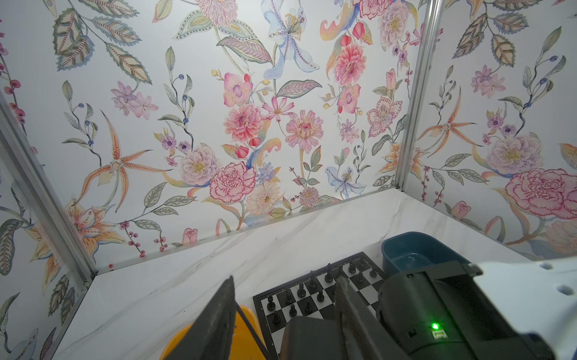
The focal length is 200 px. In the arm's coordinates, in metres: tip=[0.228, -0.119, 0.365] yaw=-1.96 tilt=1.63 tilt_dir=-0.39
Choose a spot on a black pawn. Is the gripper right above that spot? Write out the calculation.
Black pawn: at (301, 293)
Where the gripper would land: below the image
Gap right in the image ≈ 0.028 m
Gap up in the image ≈ 0.259 m
Image right, in the arm's axes = (cos(yaw), sin(yaw)) = (cos(-1.96), sin(-1.96)) = (-0.379, -0.925)
Image up, in the arm's axes = (-sin(yaw), cos(yaw)) = (0.925, -0.379)
Move = gap right × image right + gap up × image up = 0.028 × (-0.379, -0.925) + 0.259 × (0.925, -0.379) = (0.229, -0.124) m
New position = tip + move = (0.228, -0.119) + (0.229, -0.124) = (0.457, -0.243) m
Distance to move = √(0.229² + (-0.124)²) = 0.260 m
Lined up (within 0.02 m)? 0.260 ≥ 0.02, so no
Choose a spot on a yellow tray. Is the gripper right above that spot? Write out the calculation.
Yellow tray: at (245, 345)
Where the gripper would land: below the image
Gap right in the image ≈ -0.087 m
Gap up in the image ≈ 0.174 m
Image right, in the arm's axes = (cos(yaw), sin(yaw)) = (cos(-1.96), sin(-1.96)) = (-0.379, -0.925)
Image up, in the arm's axes = (-sin(yaw), cos(yaw)) = (0.925, -0.379)
Move = gap right × image right + gap up × image up = -0.087 × (-0.379, -0.925) + 0.174 × (0.925, -0.379) = (0.194, 0.015) m
New position = tip + move = (0.228, -0.119) + (0.194, 0.015) = (0.422, -0.104) m
Distance to move = √(0.194² + 0.015²) = 0.195 m
Lined up (within 0.02 m)? 0.195 ≥ 0.02, so no
